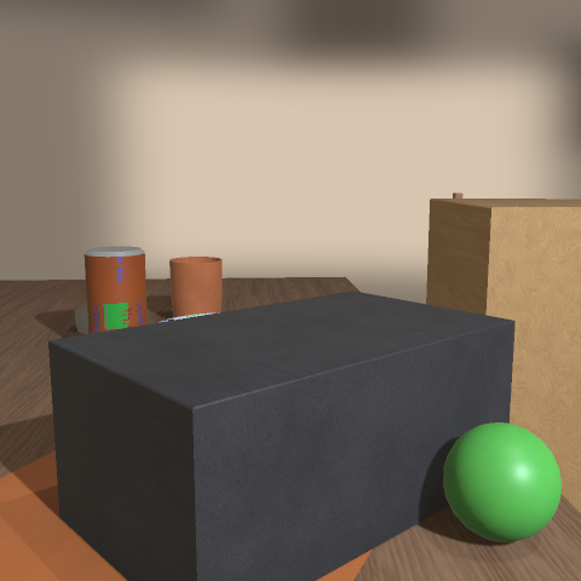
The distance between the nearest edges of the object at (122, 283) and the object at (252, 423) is 29.8cm.
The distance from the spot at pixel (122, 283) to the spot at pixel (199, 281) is 17.5cm.
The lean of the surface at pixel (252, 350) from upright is 90 deg.
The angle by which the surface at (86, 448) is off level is 90 deg.
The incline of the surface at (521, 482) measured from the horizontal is 64 deg.
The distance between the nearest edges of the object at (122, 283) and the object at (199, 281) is 11.2cm.
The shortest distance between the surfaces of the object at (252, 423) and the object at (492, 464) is 0.4cm.
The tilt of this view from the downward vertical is 80 deg.
